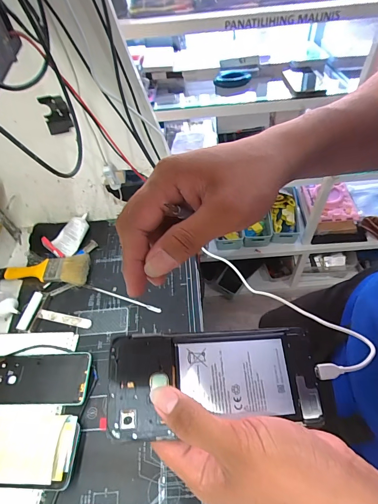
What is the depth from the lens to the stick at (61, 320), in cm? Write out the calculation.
Edge pixels: (38, 313), (91, 325)
Actual size across the line of sight ~ 9.5 cm
Size in pixels = sqrt((91 - 38)**2 + (325 - 313)**2) = 54 px
Focal length ~ 320 px
Distance from the camera = focal length * actual size / size in pixels = 320 * 9.5 / 54 = 56.3 cm
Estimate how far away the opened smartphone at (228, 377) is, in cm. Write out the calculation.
Edge pixels: (108, 388), (317, 381)
Actual size across the line of sight ~ 15.8 cm
Size in pixels = sqrt((317 - 108)**2 + (388 - 381)**2) = 209 px
Distance from the camera = focal length * actual size / size in pixels = 320 * 15.8 / 209 = 24.2 cm
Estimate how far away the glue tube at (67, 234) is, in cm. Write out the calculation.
Edge pixels: (42, 243), (87, 214)
Actual size across the line of sight ~ 10.9 cm
Size in pixels = sqrt((87 - 42)**2 + (243 - 214)**2) = 54 px
Distance from the camera = focal length * actual size / size in pixels = 320 * 10.9 / 54 = 64.6 cm
